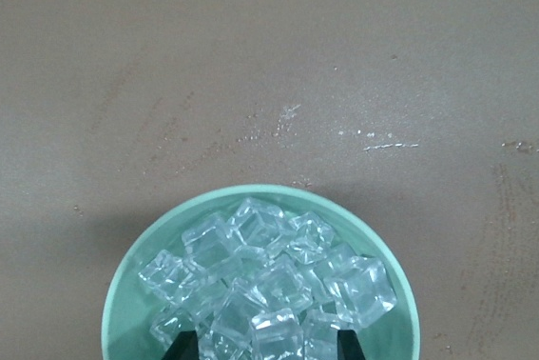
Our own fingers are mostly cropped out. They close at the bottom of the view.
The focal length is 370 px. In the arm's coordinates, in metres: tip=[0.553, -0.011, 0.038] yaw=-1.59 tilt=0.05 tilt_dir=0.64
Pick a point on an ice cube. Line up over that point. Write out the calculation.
Ice cube: pixel (309, 247)
Spot straight below the gripper: (267, 341)
Offset right in the image ~ 0.019 m
Offset up in the image ~ 0.044 m
Image right, in the arm's axes = (cos(yaw), sin(yaw)) = (cos(-1.59), sin(-1.59)) = (-0.019, -1.000)
Image up, in the arm's axes = (-sin(yaw), cos(yaw)) = (1.000, -0.019)
Move = offset right * image right + offset up * image up = 0.019 * (-0.019, -1.000) + 0.044 * (1.000, -0.019) = (0.044, -0.020) m
Goal = tip + move = (0.553, -0.011) + (0.044, -0.020) = (0.597, -0.031) m
Distance to move = sqrt(0.044**2 + (-0.020)**2) = 0.048 m
Lined up to begin with (within 0.02 m)? 0.048 >= 0.02, so no
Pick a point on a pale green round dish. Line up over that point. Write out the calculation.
Pale green round dish: pixel (391, 342)
Spot straight below the gripper: (267, 341)
Offset right in the image ~ 0.055 m
Offset up in the image ~ 0.003 m
Image right, in the arm's axes = (cos(yaw), sin(yaw)) = (cos(-1.59), sin(-1.59)) = (-0.019, -1.000)
Image up, in the arm's axes = (-sin(yaw), cos(yaw)) = (1.000, -0.019)
Move = offset right * image right + offset up * image up = 0.055 * (-0.019, -1.000) + 0.003 * (1.000, -0.019) = (0.002, -0.055) m
Goal = tip + move = (0.553, -0.011) + (0.002, -0.055) = (0.555, -0.066) m
Distance to move = sqrt(0.002**2 + (-0.055)**2) = 0.055 m
Lined up to begin with (within 0.02 m)? 0.055 >= 0.02, so no
